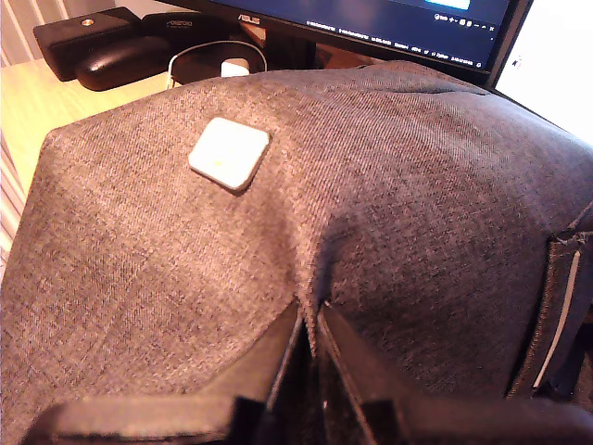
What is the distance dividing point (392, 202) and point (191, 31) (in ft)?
2.330

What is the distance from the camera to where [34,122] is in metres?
0.588

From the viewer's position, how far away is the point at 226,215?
7.23 inches

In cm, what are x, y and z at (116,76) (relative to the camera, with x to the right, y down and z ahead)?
(-29.5, -23.5, 66.8)

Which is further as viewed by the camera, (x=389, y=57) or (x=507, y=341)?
(x=389, y=57)

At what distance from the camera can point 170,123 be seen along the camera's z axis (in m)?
0.217

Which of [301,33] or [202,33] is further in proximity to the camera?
[202,33]

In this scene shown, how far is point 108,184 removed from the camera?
20.4cm

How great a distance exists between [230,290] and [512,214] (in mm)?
144

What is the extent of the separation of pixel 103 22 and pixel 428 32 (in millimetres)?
514

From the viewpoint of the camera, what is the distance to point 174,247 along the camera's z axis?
0.184 metres

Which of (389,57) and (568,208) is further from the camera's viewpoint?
(389,57)

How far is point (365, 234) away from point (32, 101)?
2.143ft

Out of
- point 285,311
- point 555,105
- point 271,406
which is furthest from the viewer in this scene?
point 555,105

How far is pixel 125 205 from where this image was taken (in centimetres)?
19.9

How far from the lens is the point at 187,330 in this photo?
171 mm

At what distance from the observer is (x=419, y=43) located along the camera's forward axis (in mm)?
492

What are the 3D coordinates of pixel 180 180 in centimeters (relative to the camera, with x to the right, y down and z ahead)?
(-5.8, -2.1, 20.0)

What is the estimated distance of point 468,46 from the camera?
1.550 feet

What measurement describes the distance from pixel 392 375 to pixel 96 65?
705 millimetres

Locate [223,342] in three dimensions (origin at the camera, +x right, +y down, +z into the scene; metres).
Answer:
(-0.031, 0.046, 0.165)

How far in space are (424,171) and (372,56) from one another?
372mm

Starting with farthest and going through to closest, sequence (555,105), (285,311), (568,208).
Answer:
(555,105) → (568,208) → (285,311)
